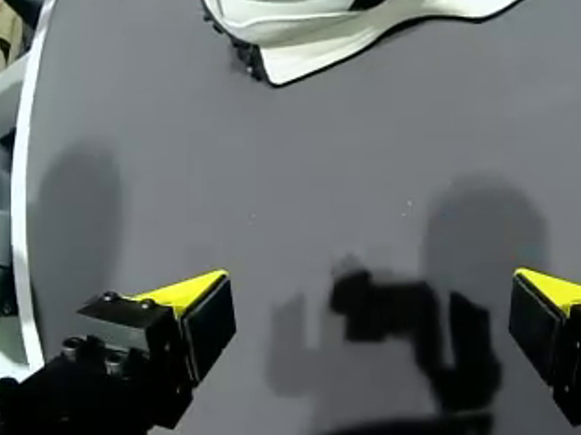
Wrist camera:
Q1. Depth of point (56,157) from the viewer? Reply in plain English.
A1. Its depth is about 33.2cm.

Q2. Measure the straight-line distance from point (399,378) to point (187,61). Reply in plain English.
A2. Best guess: 27.8cm.

Q3. For the log: distance between point (71,301) and point (545,111)? Reply in plain English.
A3. 39.4cm

Q4. depth from camera for point (214,314)
Reply in plain English.
A4. 11.3cm.

